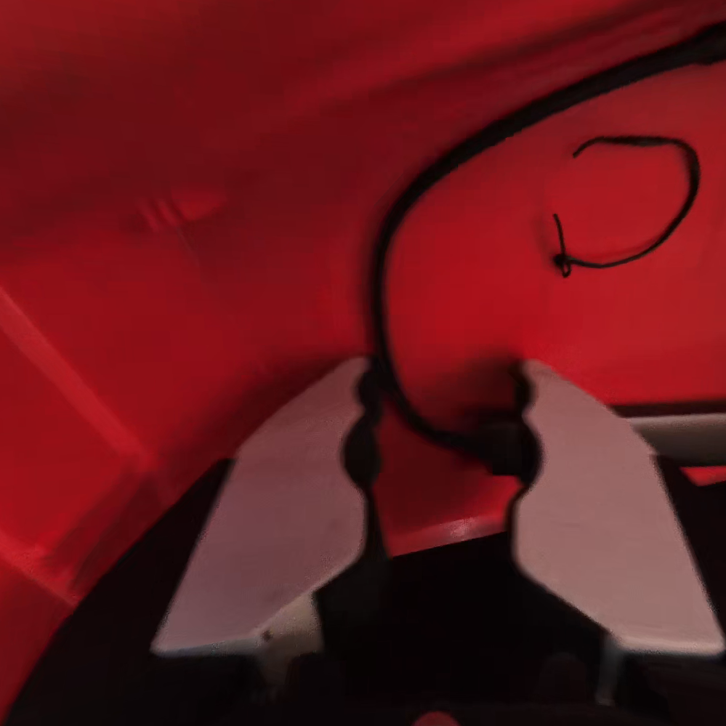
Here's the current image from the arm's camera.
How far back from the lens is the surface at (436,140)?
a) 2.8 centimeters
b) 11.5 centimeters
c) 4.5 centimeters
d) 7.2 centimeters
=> b)
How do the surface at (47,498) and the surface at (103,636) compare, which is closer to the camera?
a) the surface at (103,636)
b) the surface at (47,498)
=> a)
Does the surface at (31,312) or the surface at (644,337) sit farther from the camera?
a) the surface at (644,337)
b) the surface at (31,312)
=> a)
